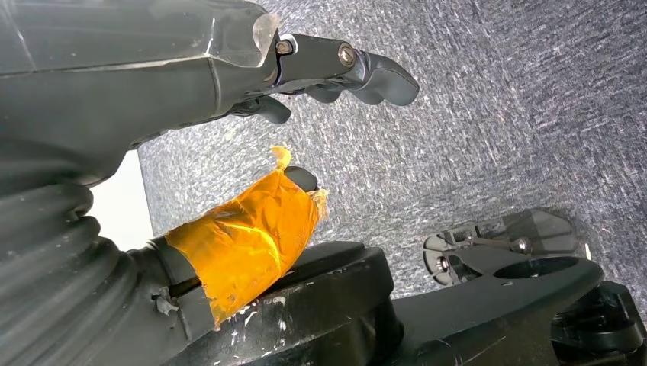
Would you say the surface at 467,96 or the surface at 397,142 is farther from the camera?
The surface at 397,142 sits farther back.
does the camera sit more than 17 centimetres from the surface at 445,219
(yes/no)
yes
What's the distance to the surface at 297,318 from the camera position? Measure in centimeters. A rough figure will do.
About 8 centimetres.
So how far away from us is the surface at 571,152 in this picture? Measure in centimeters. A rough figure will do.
The surface at 571,152 sits about 32 centimetres away.
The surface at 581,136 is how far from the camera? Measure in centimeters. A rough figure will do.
The depth is 32 centimetres.
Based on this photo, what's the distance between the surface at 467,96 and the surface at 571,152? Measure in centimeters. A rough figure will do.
~12 centimetres
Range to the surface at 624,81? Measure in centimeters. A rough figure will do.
Close to 30 centimetres.
